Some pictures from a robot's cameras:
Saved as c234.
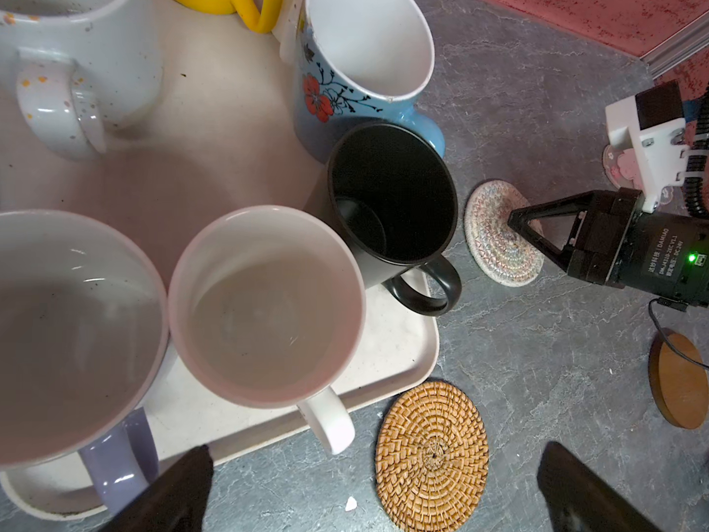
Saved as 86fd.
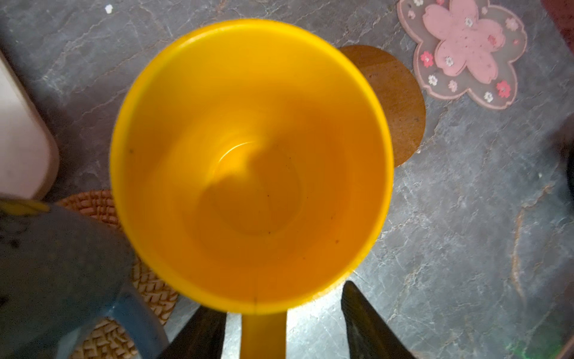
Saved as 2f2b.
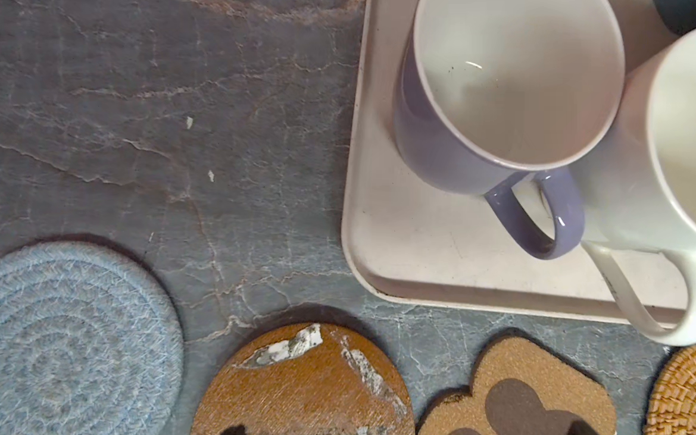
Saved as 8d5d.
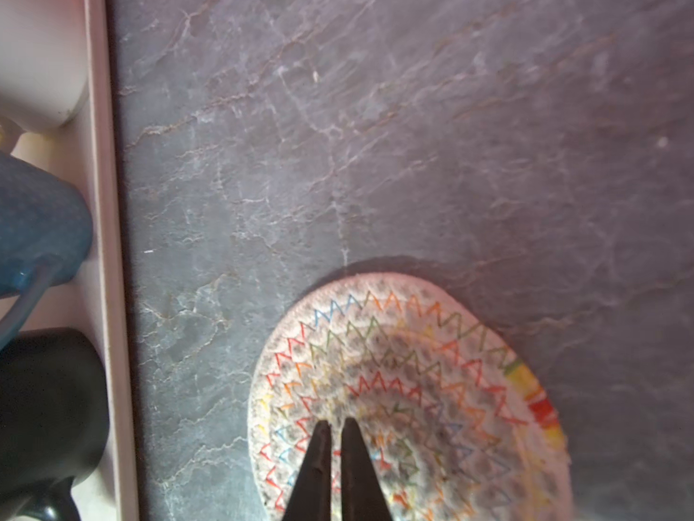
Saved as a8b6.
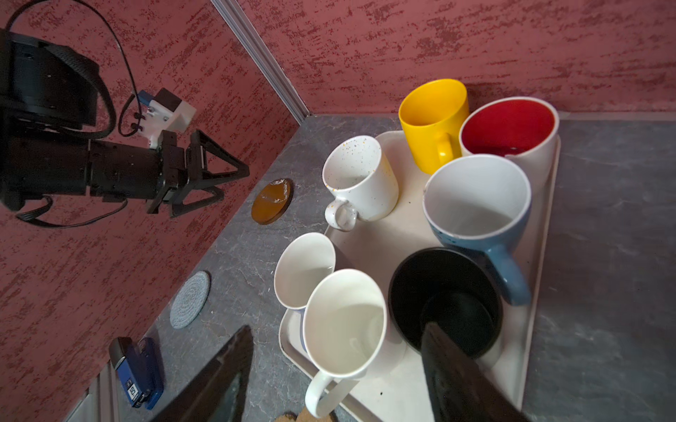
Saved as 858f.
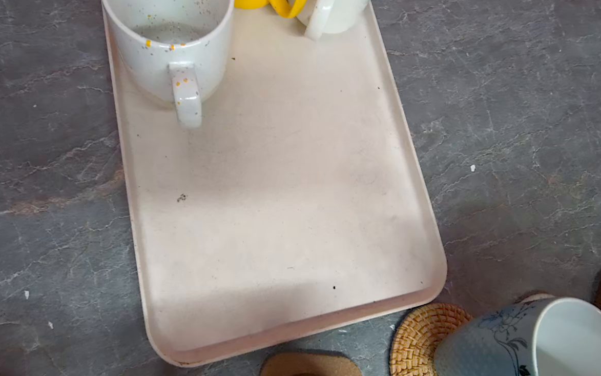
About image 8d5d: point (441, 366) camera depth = 102 millimetres
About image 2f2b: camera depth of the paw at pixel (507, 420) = 212 millimetres
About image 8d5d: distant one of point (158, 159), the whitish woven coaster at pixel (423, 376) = point (158, 159)
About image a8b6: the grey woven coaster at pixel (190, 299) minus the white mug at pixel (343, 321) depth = 232 millimetres
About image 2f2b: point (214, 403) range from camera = 206 millimetres
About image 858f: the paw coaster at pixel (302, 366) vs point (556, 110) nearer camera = the paw coaster at pixel (302, 366)
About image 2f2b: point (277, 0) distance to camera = 238 millimetres
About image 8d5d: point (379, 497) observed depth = 67 millimetres
